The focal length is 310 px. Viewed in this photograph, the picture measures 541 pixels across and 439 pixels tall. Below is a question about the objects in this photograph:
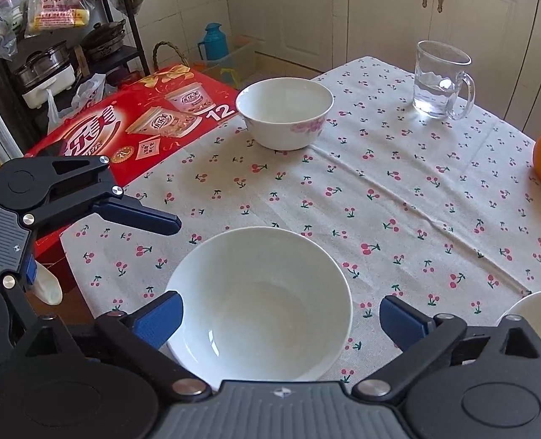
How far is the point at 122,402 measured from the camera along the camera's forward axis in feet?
0.16

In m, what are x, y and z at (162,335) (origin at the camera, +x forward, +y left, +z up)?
(0.106, 0.040, -0.043)

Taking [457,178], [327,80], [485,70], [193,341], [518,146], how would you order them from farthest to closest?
[485,70] → [327,80] → [518,146] → [457,178] → [193,341]

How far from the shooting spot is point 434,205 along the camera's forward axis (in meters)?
0.29

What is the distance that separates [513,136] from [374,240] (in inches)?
12.81

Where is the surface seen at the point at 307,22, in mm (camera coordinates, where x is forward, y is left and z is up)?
(1289, -167, 949)

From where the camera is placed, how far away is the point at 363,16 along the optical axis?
106.1cm

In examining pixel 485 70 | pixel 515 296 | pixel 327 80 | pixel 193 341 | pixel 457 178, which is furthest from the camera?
pixel 485 70

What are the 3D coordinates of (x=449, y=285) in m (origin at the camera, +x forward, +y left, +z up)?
(0.238, -0.156, -0.058)

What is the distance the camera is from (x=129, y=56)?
3.669ft

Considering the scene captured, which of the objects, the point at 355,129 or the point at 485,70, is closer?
the point at 355,129

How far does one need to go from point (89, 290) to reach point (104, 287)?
0.059ft

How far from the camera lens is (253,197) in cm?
32.1

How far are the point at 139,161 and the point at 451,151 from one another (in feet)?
1.40

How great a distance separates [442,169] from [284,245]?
0.26m

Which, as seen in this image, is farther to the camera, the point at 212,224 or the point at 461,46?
the point at 461,46

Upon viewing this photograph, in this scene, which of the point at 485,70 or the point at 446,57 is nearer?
the point at 446,57

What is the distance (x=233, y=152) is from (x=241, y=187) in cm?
6.2

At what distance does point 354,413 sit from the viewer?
4.7cm

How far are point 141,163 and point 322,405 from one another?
0.43 metres

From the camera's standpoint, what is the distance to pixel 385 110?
1.338ft

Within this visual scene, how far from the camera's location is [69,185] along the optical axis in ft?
0.56

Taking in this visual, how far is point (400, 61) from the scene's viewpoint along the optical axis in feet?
3.55
